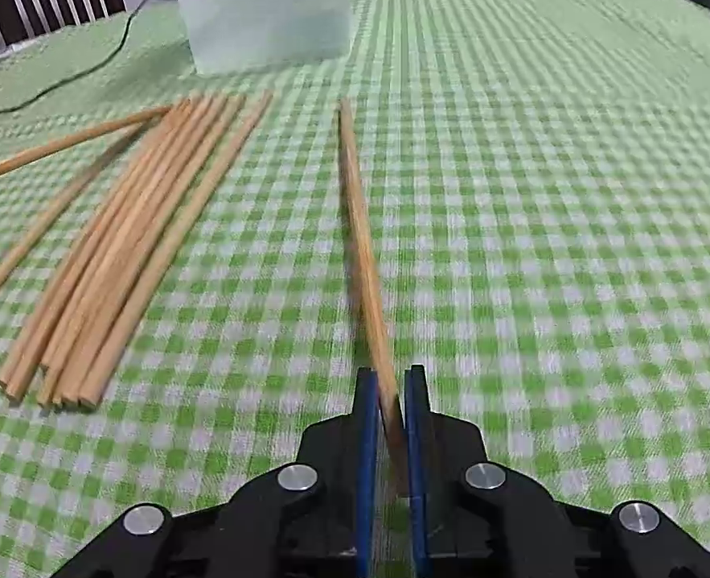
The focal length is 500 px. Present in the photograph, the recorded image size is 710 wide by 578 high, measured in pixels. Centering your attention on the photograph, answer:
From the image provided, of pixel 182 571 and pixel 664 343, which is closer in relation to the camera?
pixel 182 571

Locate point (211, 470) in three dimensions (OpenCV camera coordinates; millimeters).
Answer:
(-42, 53, 134)

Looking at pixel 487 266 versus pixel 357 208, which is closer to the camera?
pixel 487 266

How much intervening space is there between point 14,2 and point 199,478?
3.279ft

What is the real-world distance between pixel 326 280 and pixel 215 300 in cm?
4.3

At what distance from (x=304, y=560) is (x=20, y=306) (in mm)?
192

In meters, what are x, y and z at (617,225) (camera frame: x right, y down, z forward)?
(0.113, -0.026, 0.191)

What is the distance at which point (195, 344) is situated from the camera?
0.552 ft

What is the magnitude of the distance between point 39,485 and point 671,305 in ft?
0.755

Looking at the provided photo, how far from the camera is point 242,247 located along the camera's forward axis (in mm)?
203

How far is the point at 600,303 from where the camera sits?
0.164 metres

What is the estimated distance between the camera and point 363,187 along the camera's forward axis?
8.87 inches

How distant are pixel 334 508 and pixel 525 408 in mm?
81

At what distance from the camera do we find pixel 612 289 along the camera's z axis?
16.7 centimetres

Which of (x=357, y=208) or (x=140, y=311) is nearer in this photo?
(x=140, y=311)

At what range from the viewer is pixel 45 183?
0.877ft

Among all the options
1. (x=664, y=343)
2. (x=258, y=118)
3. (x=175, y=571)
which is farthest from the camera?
(x=258, y=118)

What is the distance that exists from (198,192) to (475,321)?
146mm

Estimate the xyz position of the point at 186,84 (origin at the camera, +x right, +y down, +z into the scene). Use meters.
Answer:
(-0.134, -0.156, 0.348)

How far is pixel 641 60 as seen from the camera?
332 millimetres

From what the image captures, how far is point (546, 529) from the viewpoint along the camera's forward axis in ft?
0.217

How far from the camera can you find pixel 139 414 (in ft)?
0.488

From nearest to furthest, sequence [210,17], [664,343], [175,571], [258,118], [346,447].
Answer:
[175,571] < [346,447] < [664,343] < [258,118] < [210,17]
